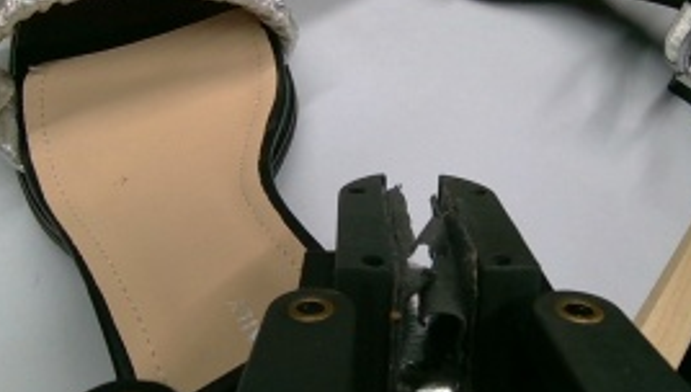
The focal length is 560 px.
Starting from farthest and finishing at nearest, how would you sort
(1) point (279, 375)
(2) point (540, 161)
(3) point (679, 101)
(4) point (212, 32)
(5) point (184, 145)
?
(3) point (679, 101), (2) point (540, 161), (4) point (212, 32), (5) point (184, 145), (1) point (279, 375)

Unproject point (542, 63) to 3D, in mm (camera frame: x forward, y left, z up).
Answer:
(247, -88, 59)

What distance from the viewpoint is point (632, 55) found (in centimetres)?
26.4

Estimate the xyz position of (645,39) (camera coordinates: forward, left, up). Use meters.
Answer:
(0.274, -0.151, 0.078)

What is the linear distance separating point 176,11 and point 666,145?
202mm

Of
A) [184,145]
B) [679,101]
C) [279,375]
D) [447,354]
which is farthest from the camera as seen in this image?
[679,101]

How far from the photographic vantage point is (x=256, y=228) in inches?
5.39

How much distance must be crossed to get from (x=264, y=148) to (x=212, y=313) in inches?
2.55

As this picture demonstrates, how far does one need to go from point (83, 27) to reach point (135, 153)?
48 millimetres

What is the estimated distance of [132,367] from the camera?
103mm

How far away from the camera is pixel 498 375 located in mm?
79

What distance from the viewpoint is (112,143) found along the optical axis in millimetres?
160

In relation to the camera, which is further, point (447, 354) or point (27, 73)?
point (27, 73)

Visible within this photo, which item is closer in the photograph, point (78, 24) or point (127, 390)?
point (127, 390)

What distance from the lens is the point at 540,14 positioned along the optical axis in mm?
267

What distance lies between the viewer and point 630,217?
207mm

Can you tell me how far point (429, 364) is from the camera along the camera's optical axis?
0.272ft

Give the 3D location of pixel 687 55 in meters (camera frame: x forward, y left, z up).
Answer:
(0.212, -0.133, 0.055)

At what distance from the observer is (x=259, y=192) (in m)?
0.15

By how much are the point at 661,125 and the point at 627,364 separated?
0.708 feet

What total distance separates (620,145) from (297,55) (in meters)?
0.14

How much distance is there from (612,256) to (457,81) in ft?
0.30

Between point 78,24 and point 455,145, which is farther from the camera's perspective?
point 455,145
